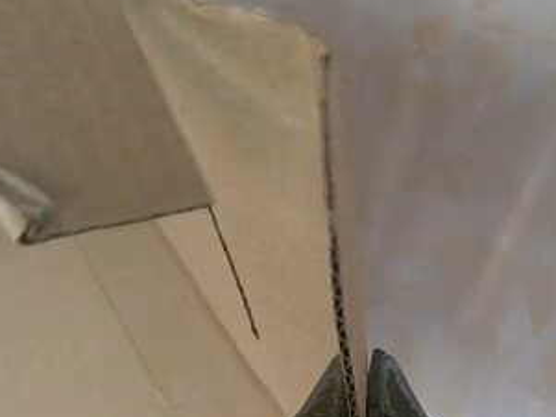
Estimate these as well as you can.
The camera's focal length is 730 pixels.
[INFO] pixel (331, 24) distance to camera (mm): 275
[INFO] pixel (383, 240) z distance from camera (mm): 256
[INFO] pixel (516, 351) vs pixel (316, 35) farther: pixel (316, 35)
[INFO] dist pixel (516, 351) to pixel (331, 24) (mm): 137
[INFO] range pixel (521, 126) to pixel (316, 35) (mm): 89
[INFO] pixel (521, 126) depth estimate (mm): 226
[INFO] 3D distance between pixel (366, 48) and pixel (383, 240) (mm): 70
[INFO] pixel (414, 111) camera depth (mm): 251
